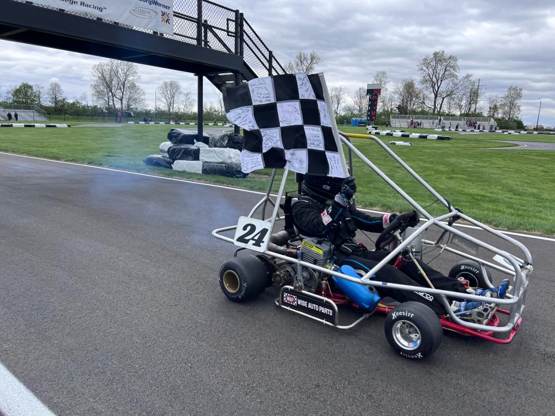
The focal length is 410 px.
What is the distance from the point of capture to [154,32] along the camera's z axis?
10133 millimetres

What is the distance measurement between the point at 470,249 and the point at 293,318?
1610 mm

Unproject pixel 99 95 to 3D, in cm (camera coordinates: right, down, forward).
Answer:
(-3121, -1984, 7150)

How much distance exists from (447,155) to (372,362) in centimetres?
1766

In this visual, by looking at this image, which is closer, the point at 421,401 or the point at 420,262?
the point at 421,401

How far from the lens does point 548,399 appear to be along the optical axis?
2.53 m

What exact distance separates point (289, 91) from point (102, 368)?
2466mm

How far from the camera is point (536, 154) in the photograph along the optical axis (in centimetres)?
1972

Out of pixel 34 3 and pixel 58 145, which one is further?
pixel 58 145

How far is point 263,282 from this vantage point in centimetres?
375

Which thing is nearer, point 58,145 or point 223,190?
point 223,190

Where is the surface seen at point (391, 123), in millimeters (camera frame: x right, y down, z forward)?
(16250, -12032, 58250)

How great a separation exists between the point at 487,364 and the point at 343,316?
1142 millimetres

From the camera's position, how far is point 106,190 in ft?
28.9

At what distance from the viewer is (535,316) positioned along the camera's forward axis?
11.8 feet

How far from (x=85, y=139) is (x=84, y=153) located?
28.8 ft

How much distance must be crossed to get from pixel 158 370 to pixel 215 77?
1247cm

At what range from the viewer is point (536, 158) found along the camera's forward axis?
18281 mm

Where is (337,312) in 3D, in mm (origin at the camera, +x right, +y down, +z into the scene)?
(465, 811, 3166)

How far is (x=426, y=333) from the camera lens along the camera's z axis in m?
2.77

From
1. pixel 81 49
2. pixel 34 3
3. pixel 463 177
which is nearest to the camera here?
pixel 34 3

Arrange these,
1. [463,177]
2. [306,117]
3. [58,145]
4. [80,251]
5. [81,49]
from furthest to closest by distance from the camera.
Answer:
[58,145] → [463,177] → [81,49] → [80,251] → [306,117]

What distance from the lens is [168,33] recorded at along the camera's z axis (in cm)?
1035
